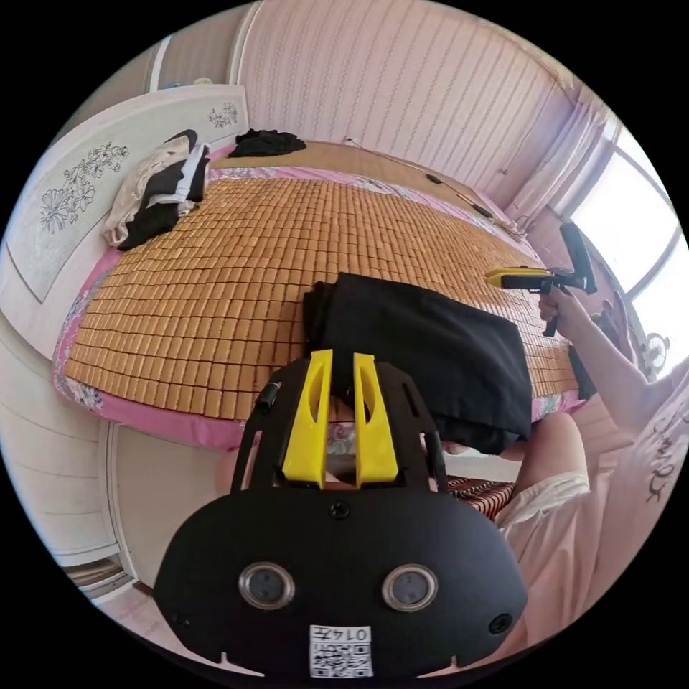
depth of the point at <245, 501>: 0.046 metres
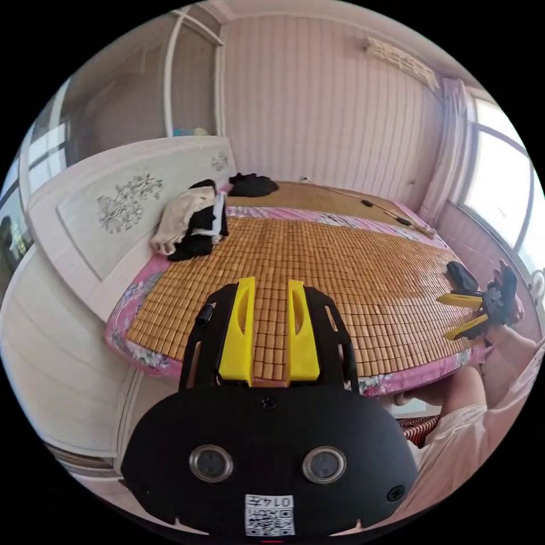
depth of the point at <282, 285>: 0.681 metres
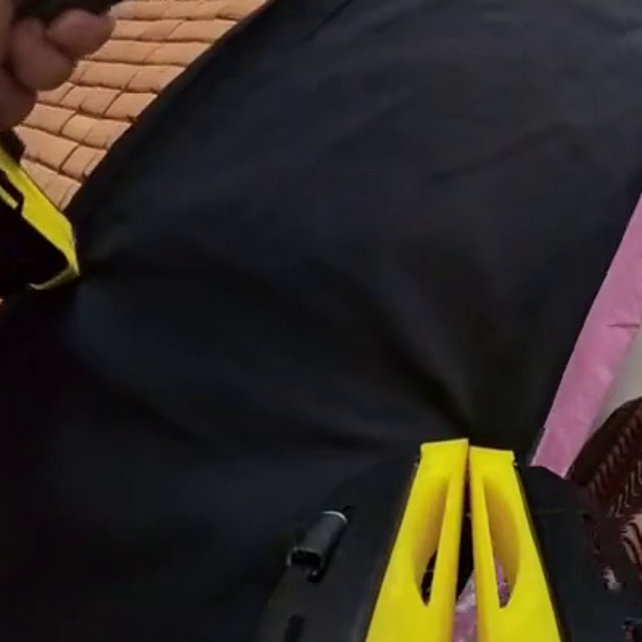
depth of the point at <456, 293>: 0.201 metres
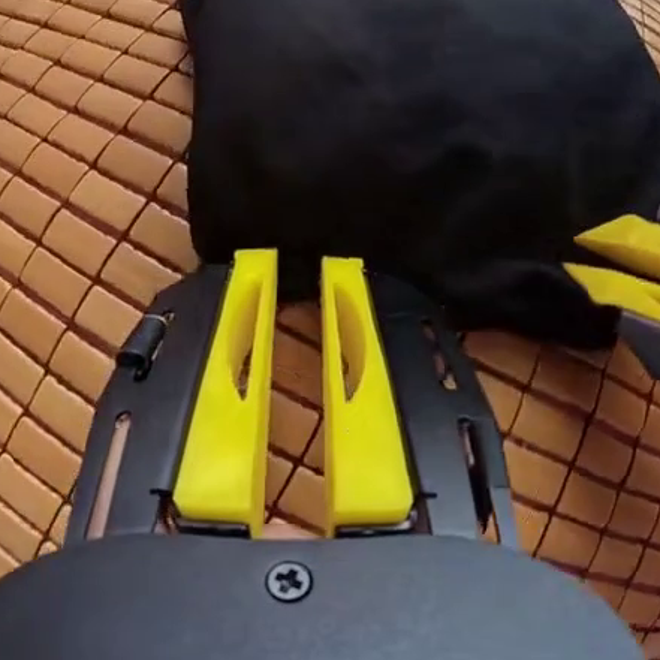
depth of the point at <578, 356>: 0.185 metres
